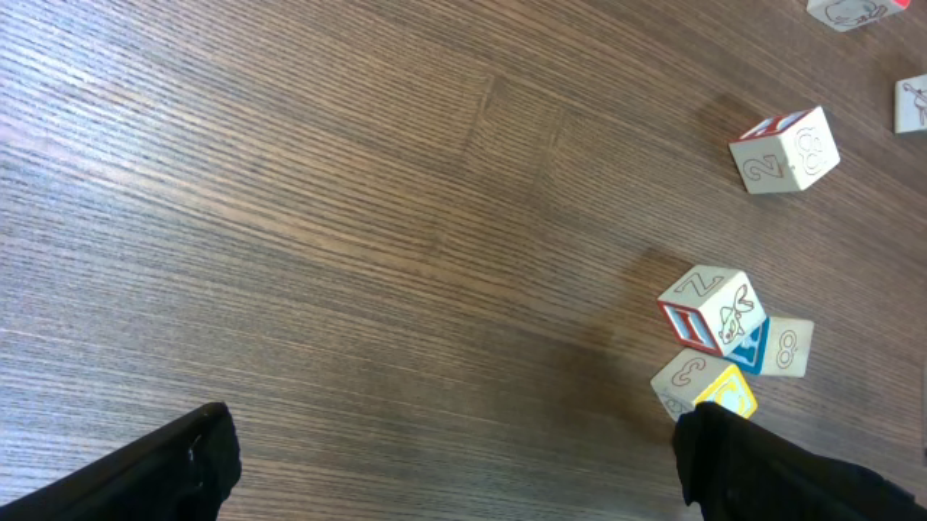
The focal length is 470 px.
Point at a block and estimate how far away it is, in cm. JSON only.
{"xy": [710, 303], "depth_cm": 21.1}
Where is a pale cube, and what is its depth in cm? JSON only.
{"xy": [905, 106], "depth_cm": 27.0}
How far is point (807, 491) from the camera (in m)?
0.06
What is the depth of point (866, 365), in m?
0.29
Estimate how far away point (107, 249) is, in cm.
16.5
